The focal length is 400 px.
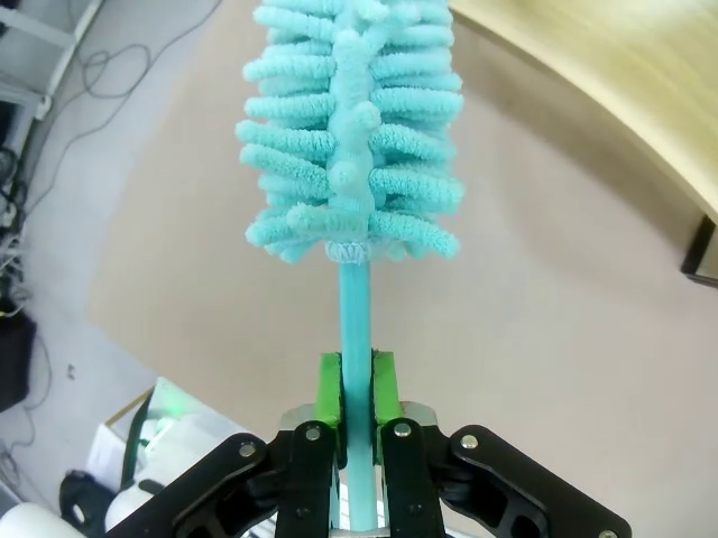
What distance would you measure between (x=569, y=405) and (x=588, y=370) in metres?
0.04

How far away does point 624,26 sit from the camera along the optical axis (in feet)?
0.56

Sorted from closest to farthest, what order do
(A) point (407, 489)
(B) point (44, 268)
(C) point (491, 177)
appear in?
(A) point (407, 489) < (C) point (491, 177) < (B) point (44, 268)

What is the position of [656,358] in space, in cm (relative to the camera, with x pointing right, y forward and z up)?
(32.2, 36.5, -7.8)

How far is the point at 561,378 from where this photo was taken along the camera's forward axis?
0.38m

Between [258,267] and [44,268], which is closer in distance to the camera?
[258,267]

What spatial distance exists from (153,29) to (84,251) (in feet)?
2.80

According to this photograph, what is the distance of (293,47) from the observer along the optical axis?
0.327ft

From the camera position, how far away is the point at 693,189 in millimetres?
186

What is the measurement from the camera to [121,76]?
1.14 metres

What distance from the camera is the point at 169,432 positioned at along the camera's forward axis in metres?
0.45

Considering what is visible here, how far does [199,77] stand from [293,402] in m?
0.36

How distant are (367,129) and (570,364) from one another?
371 mm

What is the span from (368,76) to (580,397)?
0.41 m

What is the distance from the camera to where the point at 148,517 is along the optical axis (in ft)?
0.22

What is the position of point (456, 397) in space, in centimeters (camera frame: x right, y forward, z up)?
(9.1, 39.5, -11.2)

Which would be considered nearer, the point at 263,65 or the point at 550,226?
the point at 263,65

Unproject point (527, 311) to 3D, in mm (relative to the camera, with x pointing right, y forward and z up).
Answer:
(157, 373, -23)

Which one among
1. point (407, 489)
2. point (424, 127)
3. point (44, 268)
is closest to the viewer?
point (407, 489)

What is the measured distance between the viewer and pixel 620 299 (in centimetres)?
36.0

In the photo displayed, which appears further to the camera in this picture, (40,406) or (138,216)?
(40,406)

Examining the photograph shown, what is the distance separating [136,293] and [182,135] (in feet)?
0.59

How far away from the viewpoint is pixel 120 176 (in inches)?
46.97
